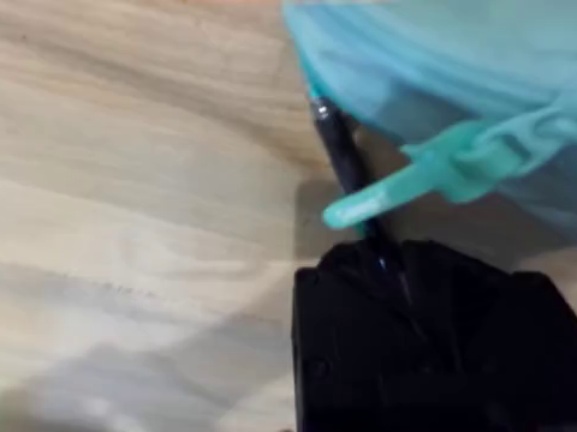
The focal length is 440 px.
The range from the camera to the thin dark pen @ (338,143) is 0.177 m.
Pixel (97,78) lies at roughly 0.167 m from the camera.
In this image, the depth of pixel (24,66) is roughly 0.164 m.
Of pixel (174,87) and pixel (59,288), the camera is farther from pixel (59,288).
